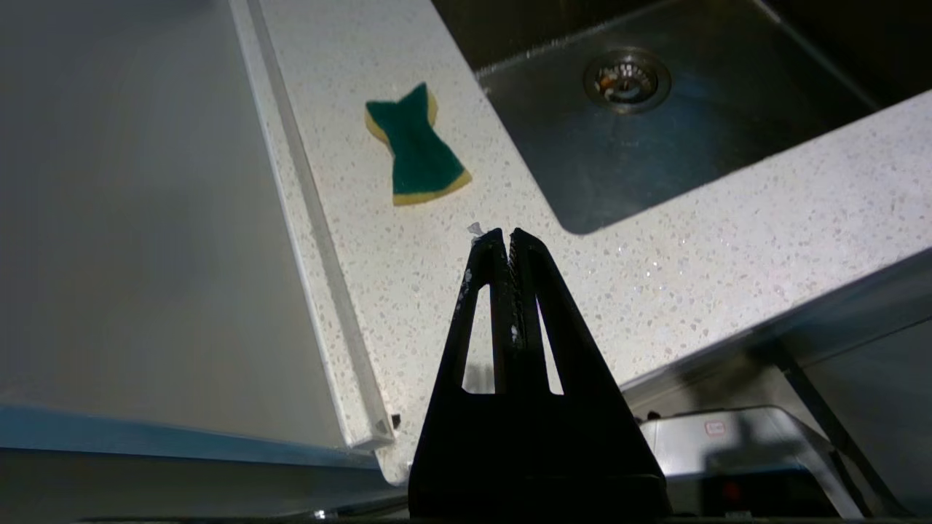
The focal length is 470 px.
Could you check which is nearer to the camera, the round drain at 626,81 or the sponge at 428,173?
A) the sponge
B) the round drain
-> A
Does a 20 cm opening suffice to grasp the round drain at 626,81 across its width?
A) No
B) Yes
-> B
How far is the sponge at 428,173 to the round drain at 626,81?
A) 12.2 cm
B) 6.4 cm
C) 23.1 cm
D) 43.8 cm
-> D
